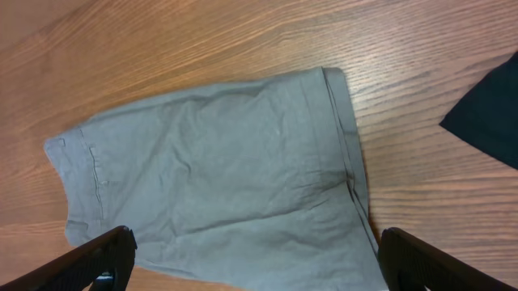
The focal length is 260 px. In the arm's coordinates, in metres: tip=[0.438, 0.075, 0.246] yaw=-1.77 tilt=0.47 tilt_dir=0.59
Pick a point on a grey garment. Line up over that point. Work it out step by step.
Grey garment: pixel (218, 166)
Where the gripper would land: (325, 153)
Error right in the image ≈ -0.144 m
Error up in the image ≈ -0.024 m
Image right, in the arm's axes = (cos(yaw), sin(yaw)) = (cos(-1.77), sin(-1.77)) = (-0.198, -0.980)
Image up, in the arm's axes = (-sin(yaw), cos(yaw)) = (0.980, -0.198)
Move = error right × image right + error up × image up = -0.144 × (-0.198, -0.980) + (-0.024) × (0.980, -0.198) = (0.005, 0.146) m
New position = tip + move = (0.438, 0.075) + (0.005, 0.146) = (0.443, 0.221) m
Length of the move = √(0.005² + 0.146²) = 0.146 m
Lined up to begin with (within 0.02 m)? 0.146 ≥ 0.02, so no
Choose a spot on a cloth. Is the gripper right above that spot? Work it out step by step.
Cloth: pixel (481, 120)
Where the gripper would land: (325, 153)
Error right in the image ≈ 0.156 m
Error up in the image ≈ 0.042 m
Image right, in the arm's axes = (cos(yaw), sin(yaw)) = (cos(-1.77), sin(-1.77)) = (-0.198, -0.980)
Image up, in the arm's axes = (-sin(yaw), cos(yaw)) = (0.980, -0.198)
Move = error right × image right + error up × image up = 0.156 × (-0.198, -0.980) + 0.042 × (0.980, -0.198) = (0.010, -0.161) m
New position = tip + move = (0.438, 0.075) + (0.010, -0.161) = (0.448, -0.086) m
Length of the move = √(0.010² + (-0.161)²) = 0.161 m
Lined up (within 0.02 m)? 0.161 ≥ 0.02, so no
